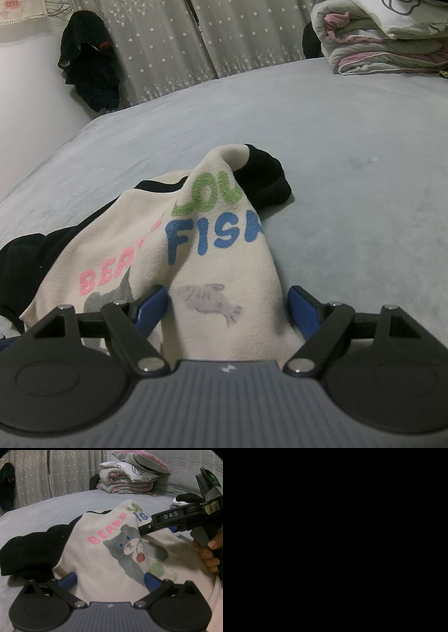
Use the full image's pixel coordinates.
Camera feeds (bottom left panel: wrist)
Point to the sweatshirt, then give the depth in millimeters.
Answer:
(100, 556), 163 millimeters

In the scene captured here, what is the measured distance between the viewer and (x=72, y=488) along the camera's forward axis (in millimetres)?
1884

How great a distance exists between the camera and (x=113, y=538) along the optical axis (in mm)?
189

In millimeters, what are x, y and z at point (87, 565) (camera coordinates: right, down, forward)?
(-33, 25, 149)

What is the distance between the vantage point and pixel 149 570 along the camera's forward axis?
0.480 ft

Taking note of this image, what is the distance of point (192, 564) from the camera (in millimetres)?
144

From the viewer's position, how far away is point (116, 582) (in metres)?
0.132

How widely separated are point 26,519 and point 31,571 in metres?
0.512

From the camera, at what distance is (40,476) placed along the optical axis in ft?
4.568

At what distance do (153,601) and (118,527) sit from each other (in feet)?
0.538

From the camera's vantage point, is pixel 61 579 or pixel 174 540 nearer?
pixel 61 579

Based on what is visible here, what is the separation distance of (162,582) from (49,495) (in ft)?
7.976

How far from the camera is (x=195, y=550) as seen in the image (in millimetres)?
163

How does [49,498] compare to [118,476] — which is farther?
[49,498]

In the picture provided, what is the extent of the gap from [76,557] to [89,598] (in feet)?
0.206

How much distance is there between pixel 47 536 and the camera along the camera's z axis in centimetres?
15.0

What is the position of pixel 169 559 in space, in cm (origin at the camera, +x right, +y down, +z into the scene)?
(10.2, 2.0, 15.9)

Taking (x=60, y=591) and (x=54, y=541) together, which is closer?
(x=60, y=591)
